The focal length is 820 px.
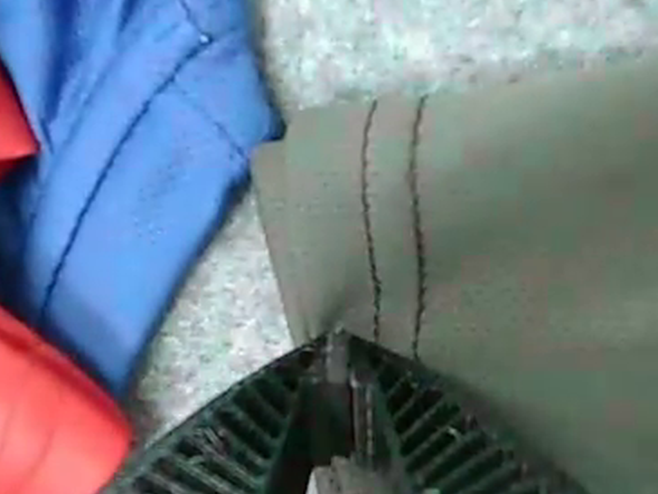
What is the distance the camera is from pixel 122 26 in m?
0.110

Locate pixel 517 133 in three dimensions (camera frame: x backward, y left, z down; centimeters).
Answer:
(-10.5, -2.4, -1.5)

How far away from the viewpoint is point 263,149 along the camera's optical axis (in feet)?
0.378

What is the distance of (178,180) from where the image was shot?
4.57 inches

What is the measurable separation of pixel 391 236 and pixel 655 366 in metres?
0.040

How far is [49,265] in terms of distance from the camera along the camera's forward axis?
0.404 ft

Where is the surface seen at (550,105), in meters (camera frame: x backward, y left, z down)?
(-0.103, -0.028, -0.018)

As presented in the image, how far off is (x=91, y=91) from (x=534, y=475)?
0.076 metres

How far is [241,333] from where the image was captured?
12.7 cm

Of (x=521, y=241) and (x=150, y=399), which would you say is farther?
(x=150, y=399)

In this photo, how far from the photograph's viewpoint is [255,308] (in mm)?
126

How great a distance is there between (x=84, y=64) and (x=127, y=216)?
2.2 centimetres

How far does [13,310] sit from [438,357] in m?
0.063

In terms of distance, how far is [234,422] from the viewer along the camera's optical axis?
10.4 centimetres

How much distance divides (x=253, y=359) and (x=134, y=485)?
0.036m

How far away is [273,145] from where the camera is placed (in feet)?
0.377

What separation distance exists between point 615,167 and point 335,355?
0.045 metres

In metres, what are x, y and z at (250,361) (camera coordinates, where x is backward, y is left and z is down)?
(-0.128, 0.012, 0.017)

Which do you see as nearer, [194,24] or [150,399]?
[194,24]

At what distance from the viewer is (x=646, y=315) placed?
0.351 feet

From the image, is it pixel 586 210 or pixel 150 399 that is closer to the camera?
pixel 586 210
